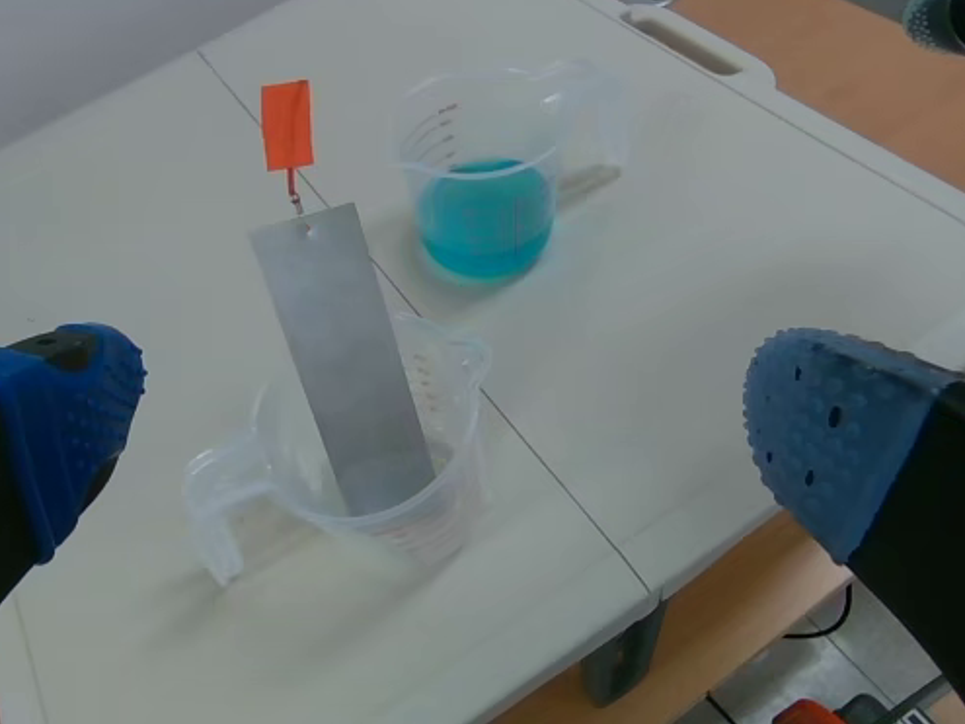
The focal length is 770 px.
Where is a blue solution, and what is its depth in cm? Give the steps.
Pixel: (482, 225)
Opposite edges: (422, 233), (552, 218)
Apparent size = √((552 - 422)² + (233 - 218)²) = 131 px
True size ≈ 7.3 cm
Distance = focal length · true size / apparent size = 770 · 7.3 / 131 = 42.9 cm
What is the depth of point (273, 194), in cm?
52.8
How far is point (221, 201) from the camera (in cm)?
53.5
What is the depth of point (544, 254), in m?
0.448
